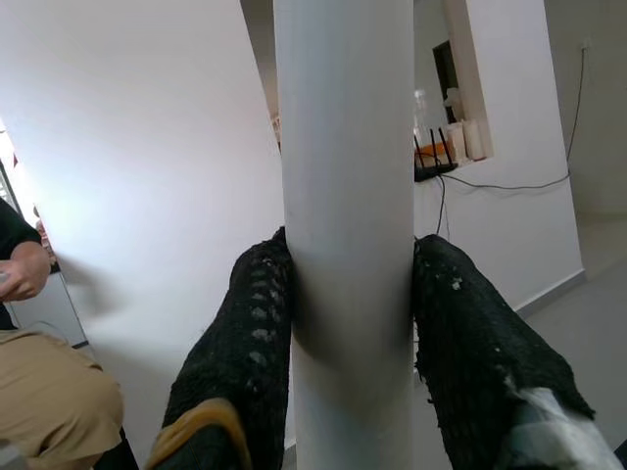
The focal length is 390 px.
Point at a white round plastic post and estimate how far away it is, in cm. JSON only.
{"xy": [345, 51], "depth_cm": 7.1}
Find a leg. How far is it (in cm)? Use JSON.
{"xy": [62, 410], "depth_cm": 84.9}
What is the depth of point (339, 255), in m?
0.081
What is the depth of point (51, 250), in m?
0.912
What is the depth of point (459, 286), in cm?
7.2
